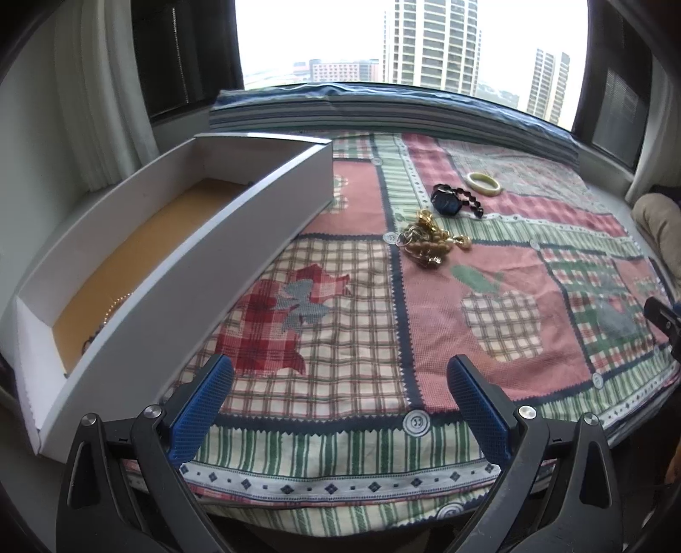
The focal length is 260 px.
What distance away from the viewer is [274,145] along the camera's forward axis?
0.36 m

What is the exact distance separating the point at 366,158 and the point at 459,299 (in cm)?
36.9

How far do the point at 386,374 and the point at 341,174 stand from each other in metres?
0.38

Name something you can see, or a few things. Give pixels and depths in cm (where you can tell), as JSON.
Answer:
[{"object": "thin chain", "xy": [107, 317]}, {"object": "long white box", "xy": [179, 272], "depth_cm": 18.8}, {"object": "pale bangle", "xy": [483, 183]}, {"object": "bead bracelet", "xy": [456, 200]}]

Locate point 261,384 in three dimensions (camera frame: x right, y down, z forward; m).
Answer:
(-0.068, 0.092, 0.215)

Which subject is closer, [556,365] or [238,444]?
[238,444]

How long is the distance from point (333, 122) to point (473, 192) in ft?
1.34

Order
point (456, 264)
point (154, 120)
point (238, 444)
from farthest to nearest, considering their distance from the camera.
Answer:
point (154, 120)
point (456, 264)
point (238, 444)

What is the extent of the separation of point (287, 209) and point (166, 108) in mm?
869

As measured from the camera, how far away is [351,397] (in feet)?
0.67

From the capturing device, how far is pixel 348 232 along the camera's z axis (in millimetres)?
353

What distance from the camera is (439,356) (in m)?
0.23

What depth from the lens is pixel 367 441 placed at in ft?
0.58

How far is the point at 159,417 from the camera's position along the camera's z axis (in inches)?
2.38

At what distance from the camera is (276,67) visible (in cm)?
61.7

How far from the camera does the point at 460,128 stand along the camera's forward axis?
1.929 feet

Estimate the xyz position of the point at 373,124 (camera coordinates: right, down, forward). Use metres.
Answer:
(0.092, -0.418, 0.606)

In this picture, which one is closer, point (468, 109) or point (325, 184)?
point (325, 184)
